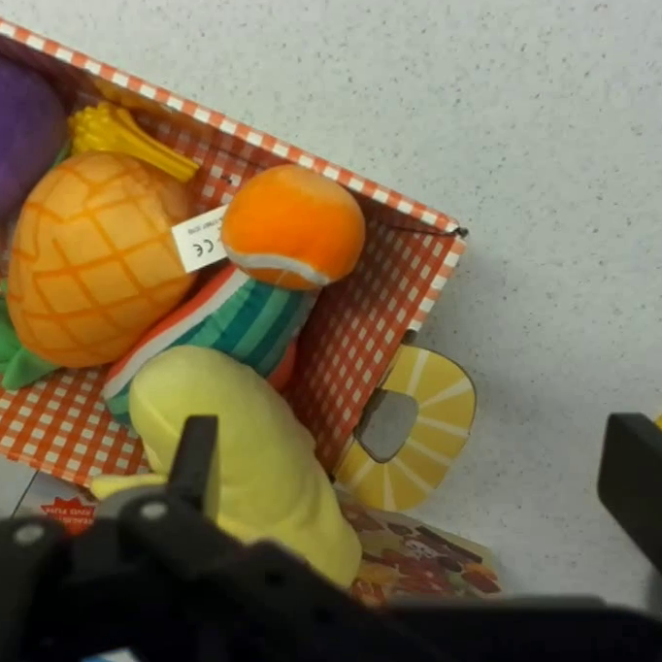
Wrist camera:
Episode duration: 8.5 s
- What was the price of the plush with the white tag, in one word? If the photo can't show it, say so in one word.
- Unknown
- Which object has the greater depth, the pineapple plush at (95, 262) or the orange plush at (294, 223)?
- The pineapple plush.
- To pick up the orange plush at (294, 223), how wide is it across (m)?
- 0.050 meters.
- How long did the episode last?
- The episode lasted 8.5 s.
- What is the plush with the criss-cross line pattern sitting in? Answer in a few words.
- A red-and-white checkered box
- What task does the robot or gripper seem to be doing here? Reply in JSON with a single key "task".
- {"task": "picking up or placing plush toys in a checkered box"}
